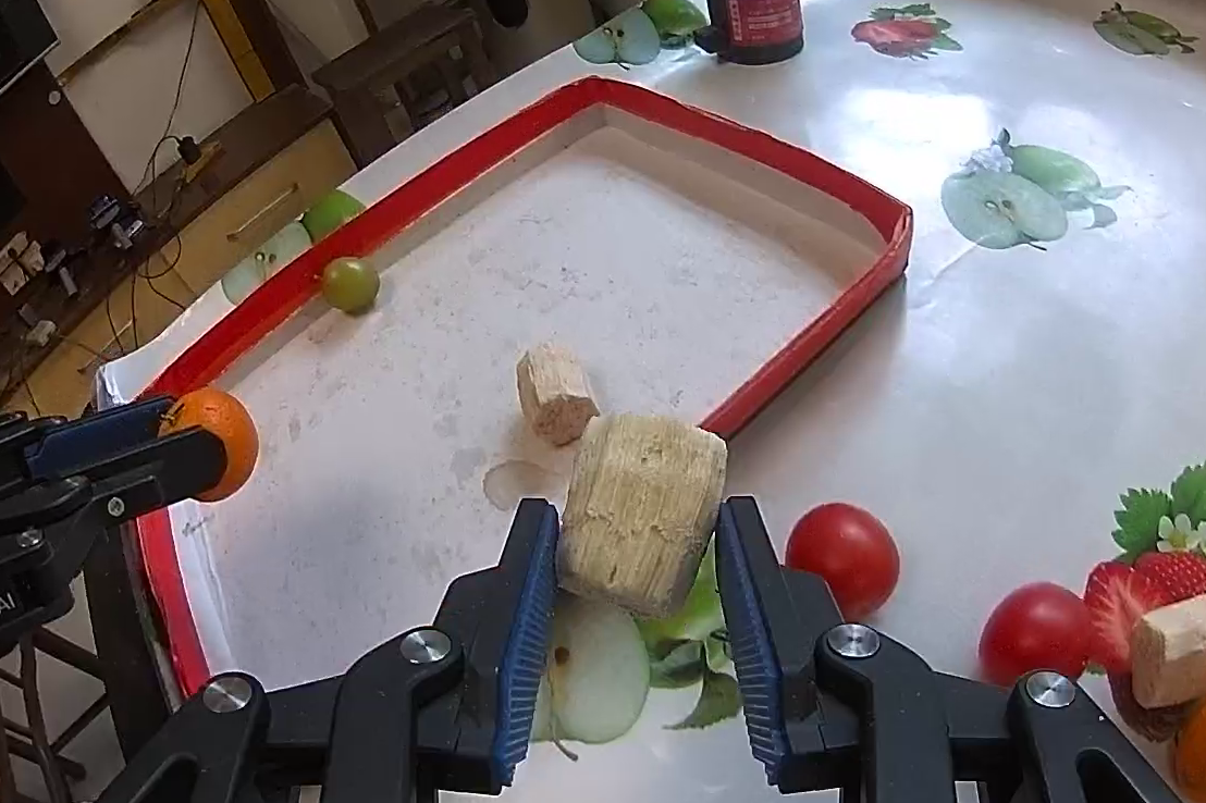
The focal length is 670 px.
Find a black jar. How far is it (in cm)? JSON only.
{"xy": [752, 5], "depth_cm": 35.3}
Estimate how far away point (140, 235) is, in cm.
142.1
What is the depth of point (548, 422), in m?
0.220
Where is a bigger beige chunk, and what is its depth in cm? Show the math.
Position in the image: (643, 511)
Edge pixels: (613, 605), (665, 415)
Apparent size = sqrt((665 - 613)^2 + (605 - 415)^2) = 197 px
True size: about 3.5 cm
Distance = focal length * true size / apparent size = 670 * 3.5 / 197 = 11.9 cm
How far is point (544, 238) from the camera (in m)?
0.306
